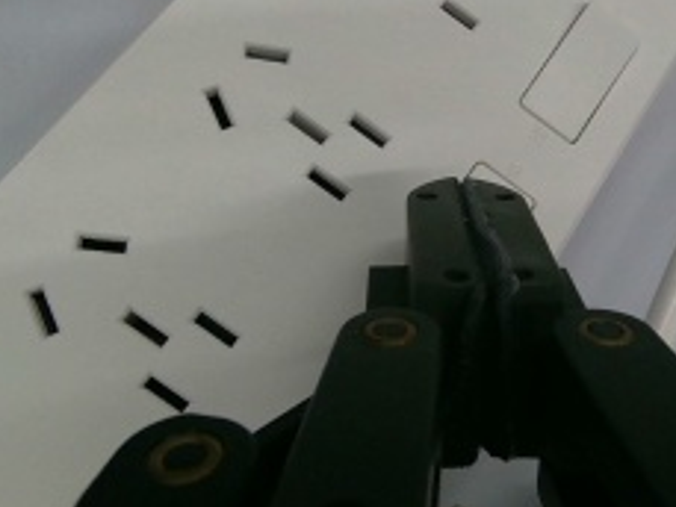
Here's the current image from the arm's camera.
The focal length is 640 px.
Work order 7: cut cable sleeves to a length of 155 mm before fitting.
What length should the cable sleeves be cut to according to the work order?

The cable sleeves should be cut to 155 mm.

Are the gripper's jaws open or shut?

Shut, or nearly so

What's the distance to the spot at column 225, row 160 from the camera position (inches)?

4.5

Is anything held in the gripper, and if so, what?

No, nothing can be seen held in the gripper.

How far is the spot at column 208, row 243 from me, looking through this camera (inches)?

4.4

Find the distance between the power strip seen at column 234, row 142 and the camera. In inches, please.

4.5

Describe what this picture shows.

A dark robot gripper is seen in front of a white surface with groups of short black slots, which looks like a power strip.

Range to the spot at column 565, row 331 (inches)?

2.8

